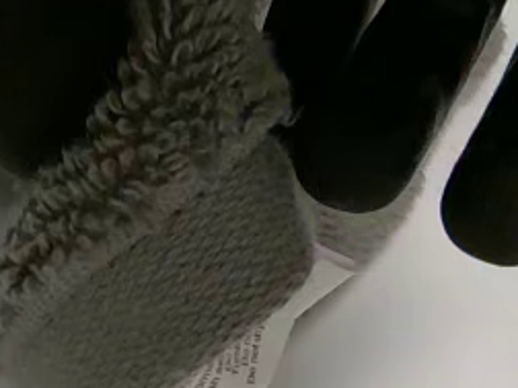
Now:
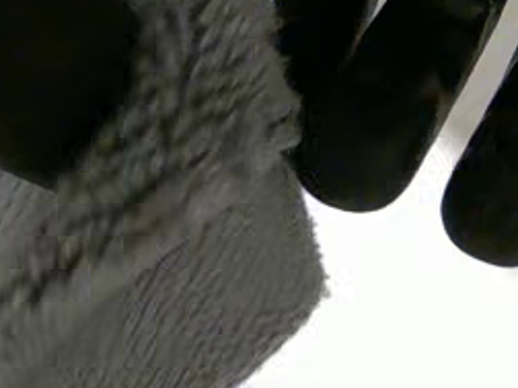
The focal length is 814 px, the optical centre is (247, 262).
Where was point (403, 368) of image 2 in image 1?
out of view
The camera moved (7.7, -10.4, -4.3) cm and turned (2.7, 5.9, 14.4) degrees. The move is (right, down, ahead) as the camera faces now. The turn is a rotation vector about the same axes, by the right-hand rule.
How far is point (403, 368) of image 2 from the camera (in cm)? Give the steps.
Same point in image 1: out of view, so can't triangulate
Estimated depth ≈ 47.4 cm
